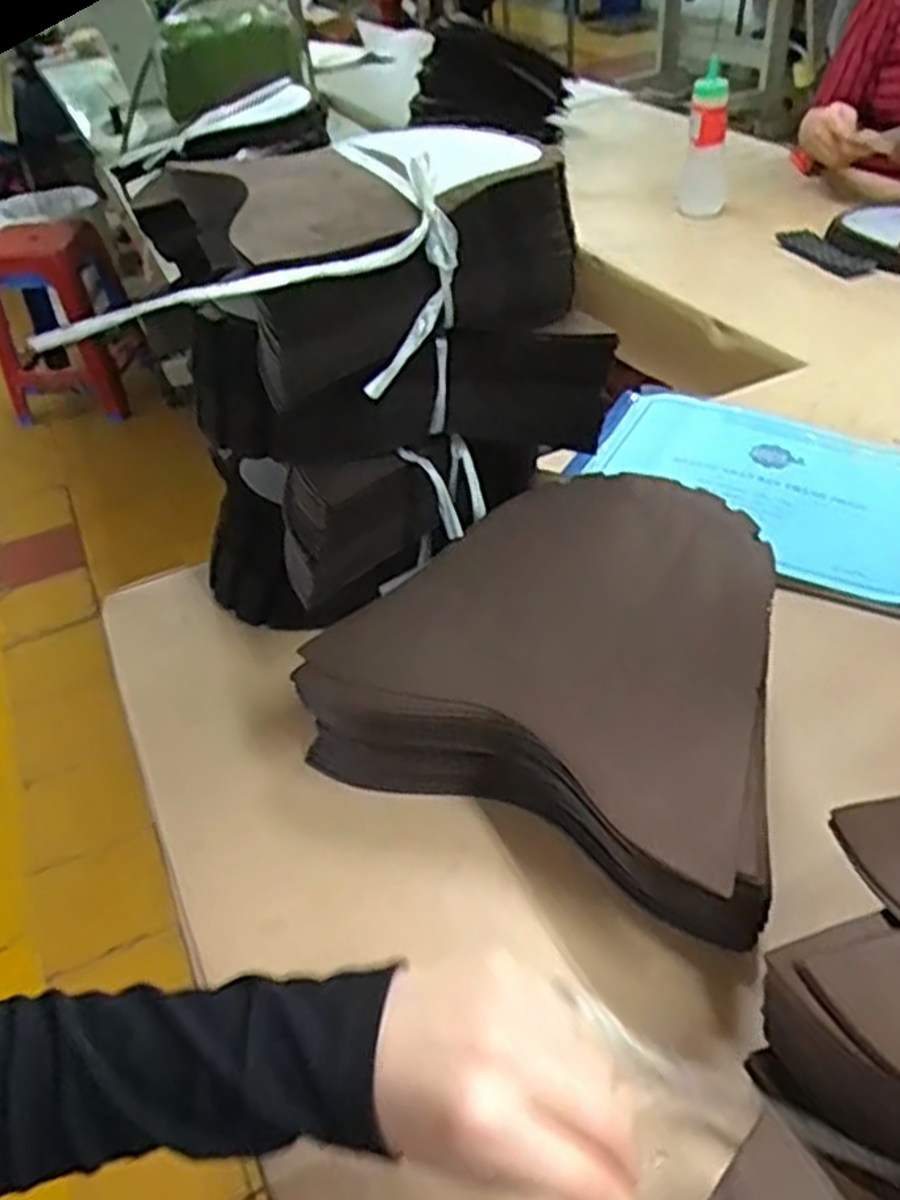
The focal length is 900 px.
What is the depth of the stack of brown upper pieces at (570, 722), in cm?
52.7
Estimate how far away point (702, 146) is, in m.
1.22
